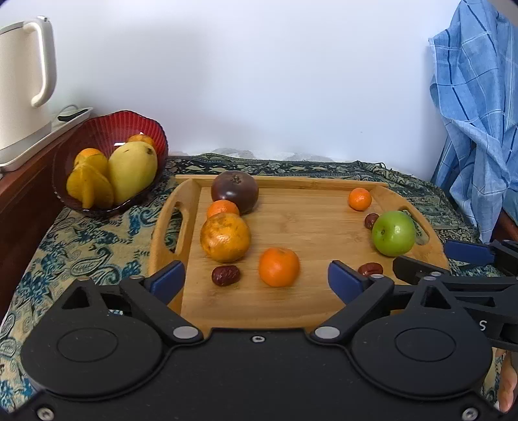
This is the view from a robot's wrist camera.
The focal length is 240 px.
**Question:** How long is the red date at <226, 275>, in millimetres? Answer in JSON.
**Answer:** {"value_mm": 30}

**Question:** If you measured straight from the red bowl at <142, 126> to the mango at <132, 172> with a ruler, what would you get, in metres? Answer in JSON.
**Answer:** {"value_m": 0.139}

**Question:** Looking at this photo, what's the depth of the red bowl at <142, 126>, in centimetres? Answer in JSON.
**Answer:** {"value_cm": 39.9}

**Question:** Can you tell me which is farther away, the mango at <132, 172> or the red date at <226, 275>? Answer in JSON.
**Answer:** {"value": "mango"}

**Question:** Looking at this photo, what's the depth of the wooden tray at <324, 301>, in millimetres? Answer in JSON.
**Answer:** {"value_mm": 227}

